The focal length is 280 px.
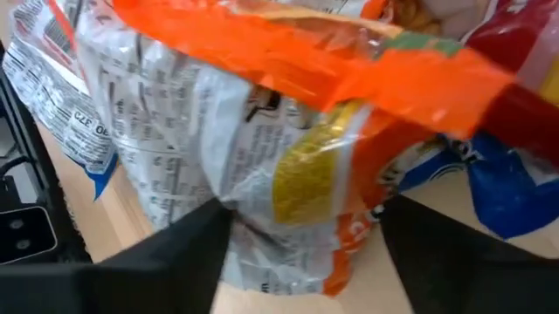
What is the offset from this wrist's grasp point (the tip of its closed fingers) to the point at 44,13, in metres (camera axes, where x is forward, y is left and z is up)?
(0.065, 0.155, 0.107)

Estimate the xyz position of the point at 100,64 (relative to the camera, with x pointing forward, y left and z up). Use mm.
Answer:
(96, 60, 31)

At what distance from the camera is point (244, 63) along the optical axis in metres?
0.074

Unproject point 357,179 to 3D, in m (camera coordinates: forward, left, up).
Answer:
(0.072, -0.020, -0.006)

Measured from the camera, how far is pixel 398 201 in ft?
0.305

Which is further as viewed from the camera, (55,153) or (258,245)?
(55,153)

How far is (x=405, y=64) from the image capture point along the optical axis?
64 mm

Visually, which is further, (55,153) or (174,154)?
(55,153)

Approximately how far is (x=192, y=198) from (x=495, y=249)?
0.295 feet

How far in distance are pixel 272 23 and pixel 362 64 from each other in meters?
0.026

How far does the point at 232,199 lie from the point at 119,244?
0.198 metres

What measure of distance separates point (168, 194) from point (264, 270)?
0.147 ft

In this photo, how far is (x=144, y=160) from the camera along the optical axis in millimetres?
101

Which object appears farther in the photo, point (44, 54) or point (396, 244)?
point (44, 54)

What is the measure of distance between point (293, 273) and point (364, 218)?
3.3cm

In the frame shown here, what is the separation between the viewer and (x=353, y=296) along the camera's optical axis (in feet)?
0.479

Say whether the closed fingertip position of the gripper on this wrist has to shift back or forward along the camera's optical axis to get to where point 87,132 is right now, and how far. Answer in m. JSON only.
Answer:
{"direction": "forward", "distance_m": 0.069}

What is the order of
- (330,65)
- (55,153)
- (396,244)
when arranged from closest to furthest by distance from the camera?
(330,65) → (396,244) → (55,153)

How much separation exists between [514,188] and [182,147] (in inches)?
3.93

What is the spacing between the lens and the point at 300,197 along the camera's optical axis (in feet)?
0.254

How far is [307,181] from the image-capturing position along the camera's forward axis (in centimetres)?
7.4

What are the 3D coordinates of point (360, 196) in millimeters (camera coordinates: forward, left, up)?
(75, -22, -11)

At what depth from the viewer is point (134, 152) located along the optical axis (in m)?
0.101

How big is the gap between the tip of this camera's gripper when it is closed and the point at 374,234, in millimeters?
53

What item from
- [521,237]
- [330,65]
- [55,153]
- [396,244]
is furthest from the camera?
[55,153]

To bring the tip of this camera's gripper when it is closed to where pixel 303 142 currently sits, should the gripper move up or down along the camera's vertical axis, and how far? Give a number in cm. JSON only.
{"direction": "up", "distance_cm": 2.2}

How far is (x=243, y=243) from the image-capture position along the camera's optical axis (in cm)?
10.0
